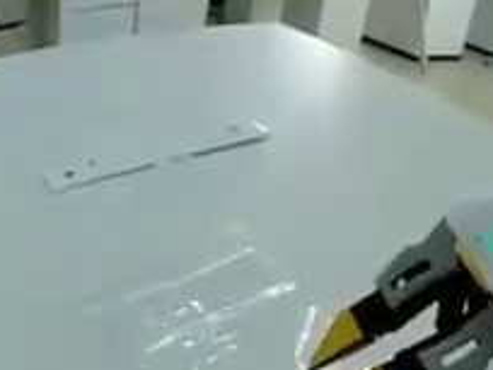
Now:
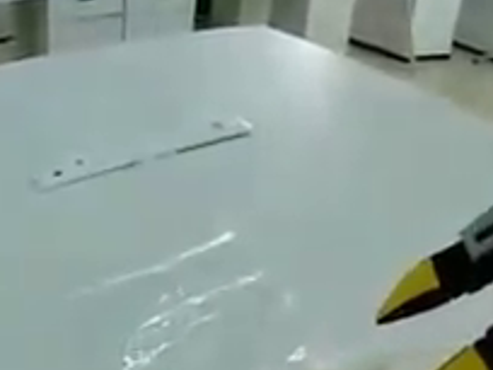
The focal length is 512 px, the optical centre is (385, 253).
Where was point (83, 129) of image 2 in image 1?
[96, 127]
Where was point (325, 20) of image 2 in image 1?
[338, 18]
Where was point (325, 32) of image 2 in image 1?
[338, 30]
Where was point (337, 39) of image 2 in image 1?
[350, 38]
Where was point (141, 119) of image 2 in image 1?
[155, 119]
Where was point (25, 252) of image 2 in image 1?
[36, 258]
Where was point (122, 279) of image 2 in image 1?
[136, 291]
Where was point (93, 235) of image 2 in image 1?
[106, 243]
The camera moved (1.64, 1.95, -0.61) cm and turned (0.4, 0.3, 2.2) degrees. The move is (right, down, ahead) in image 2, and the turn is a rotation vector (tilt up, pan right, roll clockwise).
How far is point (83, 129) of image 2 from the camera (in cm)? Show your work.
In image 1: (96, 127)
Lens distortion: too large to triangulate
Estimated depth ≈ 59.0 cm
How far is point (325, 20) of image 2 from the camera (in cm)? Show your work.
In image 1: (338, 18)
Lens distortion: too large to triangulate
Estimated depth ≈ 304.9 cm
